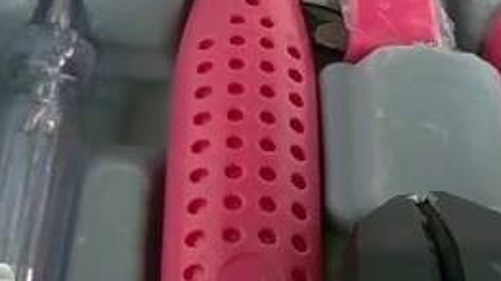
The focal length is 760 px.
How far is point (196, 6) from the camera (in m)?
0.114
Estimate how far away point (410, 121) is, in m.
0.108
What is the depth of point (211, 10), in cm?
11.1
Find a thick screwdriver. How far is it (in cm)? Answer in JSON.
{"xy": [241, 201], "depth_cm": 9.6}
